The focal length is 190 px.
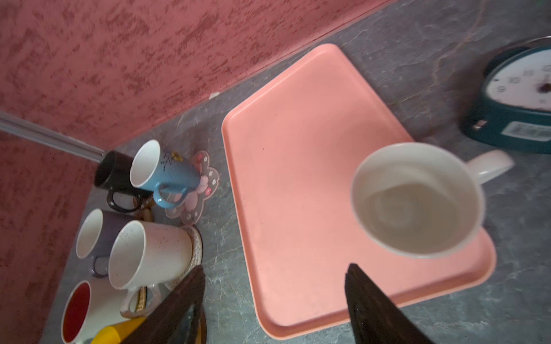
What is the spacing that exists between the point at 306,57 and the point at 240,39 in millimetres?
148

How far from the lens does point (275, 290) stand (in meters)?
0.267

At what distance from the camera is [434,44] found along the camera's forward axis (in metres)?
0.277

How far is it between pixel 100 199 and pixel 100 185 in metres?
0.269

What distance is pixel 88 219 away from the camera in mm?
405

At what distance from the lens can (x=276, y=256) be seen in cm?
28.1

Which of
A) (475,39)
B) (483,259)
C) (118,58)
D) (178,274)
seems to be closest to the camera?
(483,259)

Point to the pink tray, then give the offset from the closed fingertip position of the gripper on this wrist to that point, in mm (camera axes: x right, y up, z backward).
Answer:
(298, 178), offset (42, 33, -212)

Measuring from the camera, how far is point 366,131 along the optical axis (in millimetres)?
279

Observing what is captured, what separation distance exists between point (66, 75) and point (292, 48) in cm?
53.5

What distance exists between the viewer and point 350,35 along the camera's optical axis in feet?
1.167

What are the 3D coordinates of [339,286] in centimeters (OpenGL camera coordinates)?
(8.2, -13.5, -23.3)

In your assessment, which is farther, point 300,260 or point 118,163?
point 118,163

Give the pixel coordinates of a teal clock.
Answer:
[519, 98]

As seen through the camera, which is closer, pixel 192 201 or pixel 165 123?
pixel 192 201

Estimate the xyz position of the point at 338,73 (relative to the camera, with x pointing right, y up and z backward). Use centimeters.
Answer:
(11.5, 15.1, -33.5)

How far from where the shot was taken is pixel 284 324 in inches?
9.75

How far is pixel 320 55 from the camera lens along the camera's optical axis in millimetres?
366
